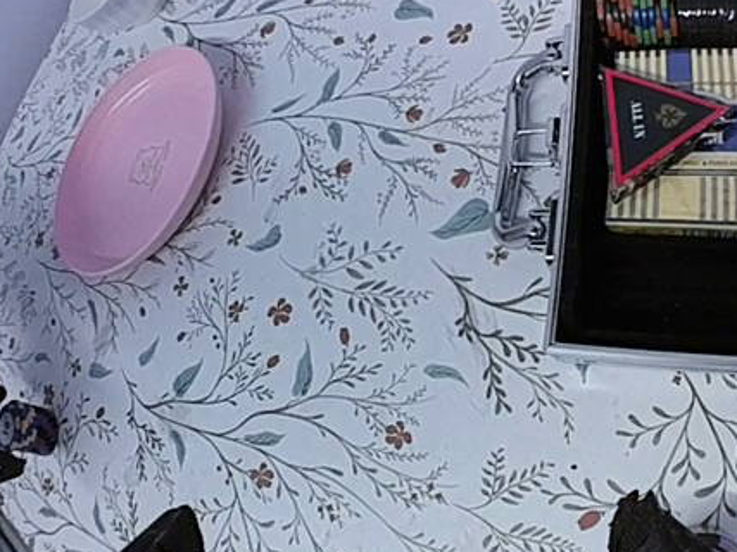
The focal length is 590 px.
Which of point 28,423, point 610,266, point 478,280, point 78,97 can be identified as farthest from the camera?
point 78,97

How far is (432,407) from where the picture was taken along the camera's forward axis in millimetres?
281

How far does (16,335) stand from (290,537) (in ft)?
1.20

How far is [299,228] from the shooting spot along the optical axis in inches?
13.91

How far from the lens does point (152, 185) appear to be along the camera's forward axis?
1.428ft

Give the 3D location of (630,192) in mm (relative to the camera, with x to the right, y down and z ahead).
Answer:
(110, -34, 228)

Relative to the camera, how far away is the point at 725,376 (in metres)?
0.22

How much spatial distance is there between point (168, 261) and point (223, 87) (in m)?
0.14

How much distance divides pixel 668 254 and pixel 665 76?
82 mm

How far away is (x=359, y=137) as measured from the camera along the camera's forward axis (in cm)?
35.0

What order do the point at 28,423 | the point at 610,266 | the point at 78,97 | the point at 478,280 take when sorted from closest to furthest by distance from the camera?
the point at 610,266 < the point at 478,280 < the point at 28,423 < the point at 78,97

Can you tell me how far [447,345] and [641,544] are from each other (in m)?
0.20

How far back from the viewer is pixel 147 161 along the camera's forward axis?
17.60 inches

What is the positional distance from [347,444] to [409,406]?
0.04 meters

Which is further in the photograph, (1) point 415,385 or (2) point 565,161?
(1) point 415,385

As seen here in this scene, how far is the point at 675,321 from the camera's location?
22.7 centimetres

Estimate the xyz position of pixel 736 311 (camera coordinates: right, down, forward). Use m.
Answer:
(0.156, 0.017, 0.217)

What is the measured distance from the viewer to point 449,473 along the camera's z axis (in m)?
0.27

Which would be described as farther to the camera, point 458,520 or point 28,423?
point 28,423

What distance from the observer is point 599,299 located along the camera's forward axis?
0.24m

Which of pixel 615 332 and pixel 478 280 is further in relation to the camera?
pixel 478 280

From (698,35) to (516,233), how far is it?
0.13 metres

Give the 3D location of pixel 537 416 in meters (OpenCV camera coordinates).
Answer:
(0.076, 0.064, 0.254)
